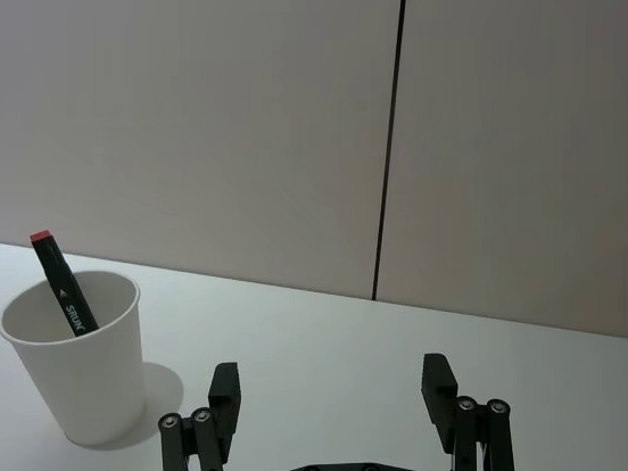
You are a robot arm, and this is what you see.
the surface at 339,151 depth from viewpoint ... 0.444 metres.
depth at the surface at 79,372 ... 0.296 metres.
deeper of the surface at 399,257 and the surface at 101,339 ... The surface at 399,257.
